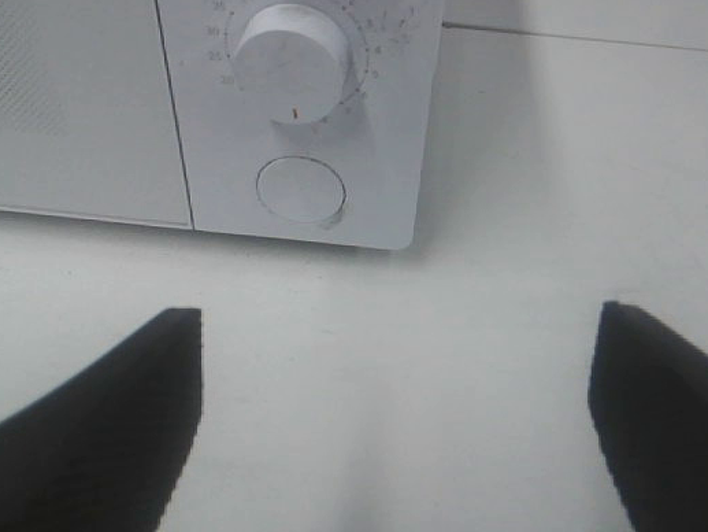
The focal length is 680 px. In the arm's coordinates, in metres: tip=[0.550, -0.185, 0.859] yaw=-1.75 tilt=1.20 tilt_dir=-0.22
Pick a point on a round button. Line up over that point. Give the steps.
Round button: pixel (301, 187)
Where the gripper would land: below the image
Error right in the image ≈ -0.027 m
Error up in the image ≈ 0.129 m
Image right, in the arm's axes = (cos(yaw), sin(yaw)) = (cos(-1.75), sin(-1.75)) = (-0.178, -0.984)
Image up, in the arm's axes = (-sin(yaw), cos(yaw)) = (0.984, -0.178)
Move = error right × image right + error up × image up = -0.027 × (-0.178, -0.984) + 0.129 × (0.984, -0.178) = (0.132, 0.004) m
New position = tip + move = (0.550, -0.185) + (0.132, 0.004) = (0.682, -0.181) m
Distance to move = √(0.132² + 0.004²) = 0.132 m
Lined up to begin with (within 0.02 m)? 0.132 ≥ 0.02, so no
